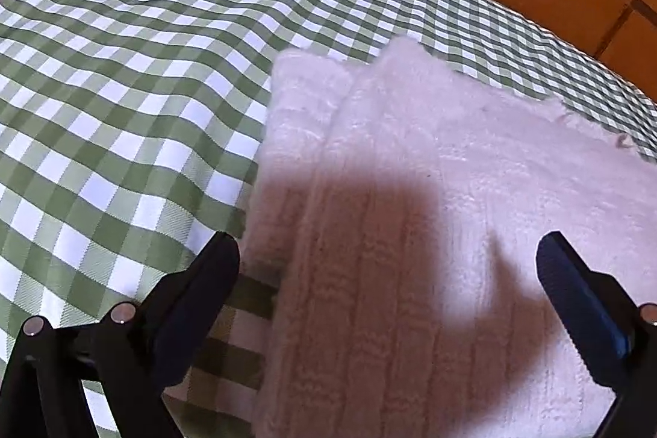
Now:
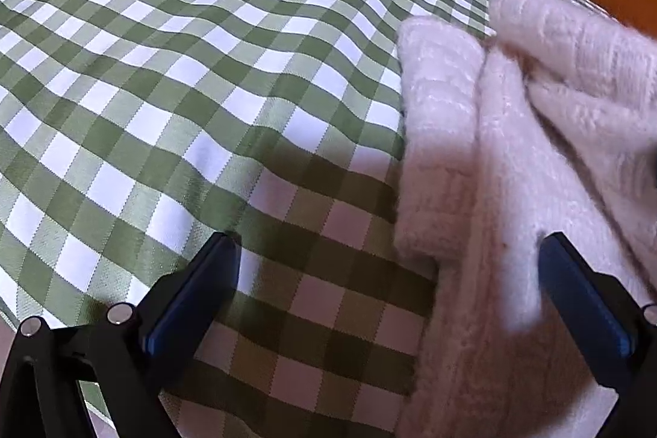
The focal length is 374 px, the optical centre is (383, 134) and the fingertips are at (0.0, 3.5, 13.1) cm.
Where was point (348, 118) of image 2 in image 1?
[208, 145]
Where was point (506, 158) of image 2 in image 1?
[337, 176]
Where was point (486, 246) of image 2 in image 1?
[307, 253]
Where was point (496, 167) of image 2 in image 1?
[326, 184]
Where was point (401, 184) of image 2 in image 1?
[250, 205]
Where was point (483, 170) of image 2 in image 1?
[314, 188]
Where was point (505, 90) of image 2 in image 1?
[356, 114]
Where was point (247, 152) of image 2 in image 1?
[128, 185]
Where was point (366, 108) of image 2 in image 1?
[228, 137]
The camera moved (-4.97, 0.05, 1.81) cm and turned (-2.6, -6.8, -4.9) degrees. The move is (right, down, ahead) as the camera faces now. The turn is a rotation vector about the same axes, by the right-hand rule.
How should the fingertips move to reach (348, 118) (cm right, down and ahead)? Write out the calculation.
Same point in image 1: (208, 145)
Lens distortion: too large to triangulate
Estimated depth ~ 16.3 cm
Right of the camera = (x - centre x) * depth / focal length = (348 - 383) * 16.3 / 374 = -1.5 cm
Down from the camera = (y - centre y) * depth / focal length = (118 - 134) * 16.3 / 374 = -0.7 cm
From the fingertips = (right, down, depth) - fingertips = (-1.5, -0.7, 16.3) - (0.0, 3.5, 13.1) = (-1.5, -4.2, 3.2) cm
Between the fingers? no
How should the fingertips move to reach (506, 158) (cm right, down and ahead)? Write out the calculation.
Same point in image 1: (337, 176)
Lens distortion: small
Corrected for the turn = (337, 176) rotated by (2.6, 6.8, 4.9) degrees = (379, 156)
Parallax in x = 379 - 506 = -127 px
Pixels from centre = 379 - 383 = -4 px
Depth = (focal length * move right - pixels from centre * move ahead) / parallax = (374 * (-4.97) - (-4) * 1.81) / (-127) = (-1858.78 - (-7.24)) / (-127) = -1851.54 / (-127) = 14.6 cm
Right of the camera ~ 5.0 cm
Down from the camera ~ 1.0 cm
From the fingertips = (right, down, depth) - fingertips = (5.0, 1.0, 14.6) - (0.0, 3.5, 13.1) = (5.0, -2.5, 1.5) cm
Between the fingers? no
